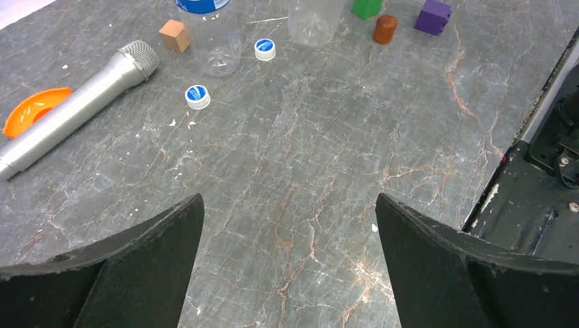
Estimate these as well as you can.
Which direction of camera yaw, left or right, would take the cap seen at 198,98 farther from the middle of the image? right
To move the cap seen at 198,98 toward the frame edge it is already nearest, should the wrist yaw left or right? right
